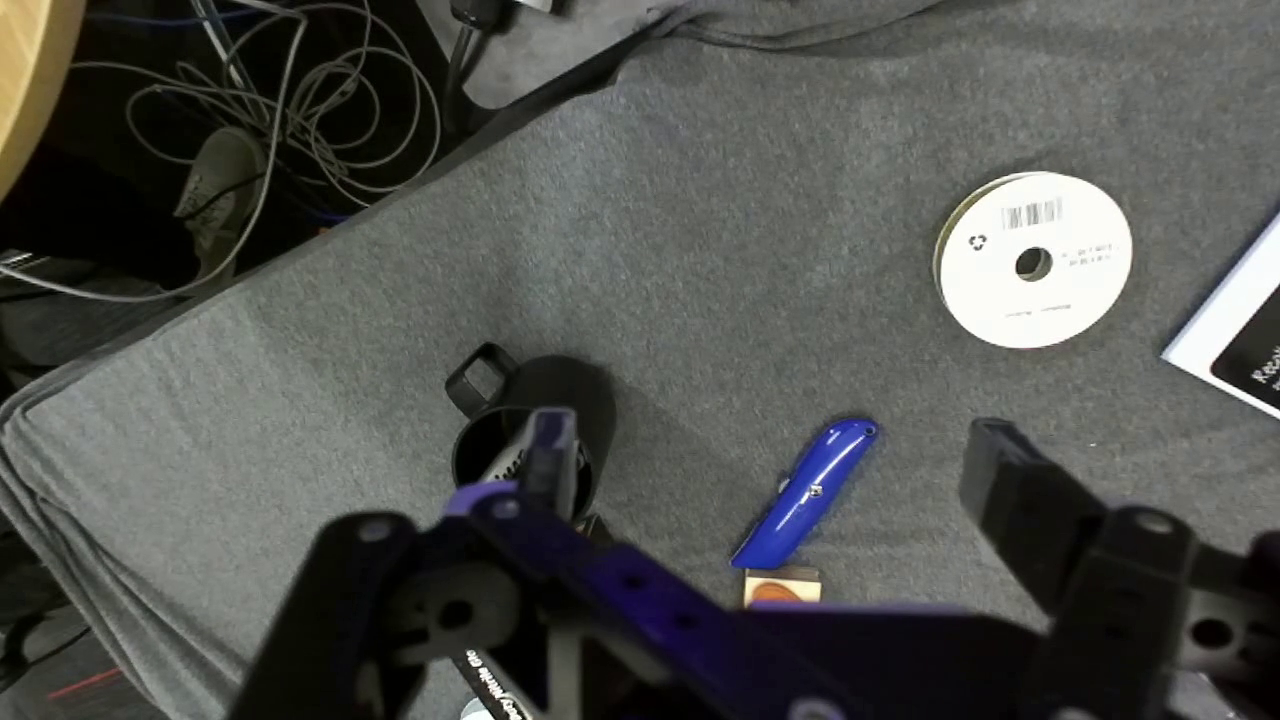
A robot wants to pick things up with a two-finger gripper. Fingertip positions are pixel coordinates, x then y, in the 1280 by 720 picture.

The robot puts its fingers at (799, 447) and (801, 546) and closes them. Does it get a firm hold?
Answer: No

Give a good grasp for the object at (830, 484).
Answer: [[744, 475], [851, 524]]

